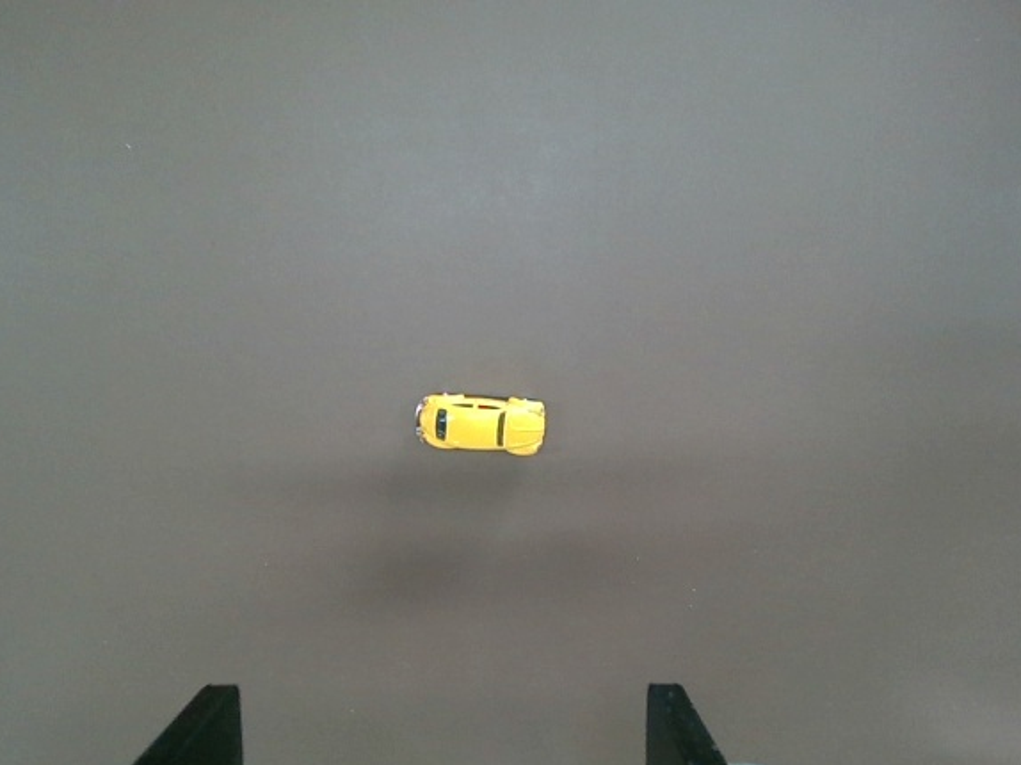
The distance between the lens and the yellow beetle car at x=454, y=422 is 57 cm.
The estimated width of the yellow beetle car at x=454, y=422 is 4 cm.
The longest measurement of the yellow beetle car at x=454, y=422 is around 11 cm.
